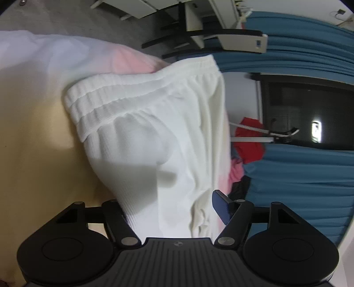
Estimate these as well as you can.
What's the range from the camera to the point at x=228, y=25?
About 110 cm.
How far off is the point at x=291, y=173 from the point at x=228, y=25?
About 181 cm.
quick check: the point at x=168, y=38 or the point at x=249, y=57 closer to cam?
It looks like the point at x=168, y=38 is nearer.
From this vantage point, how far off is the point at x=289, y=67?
146 cm, roughly.
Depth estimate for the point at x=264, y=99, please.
Approximately 180 cm.
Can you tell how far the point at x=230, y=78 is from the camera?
I'd say 189 cm.
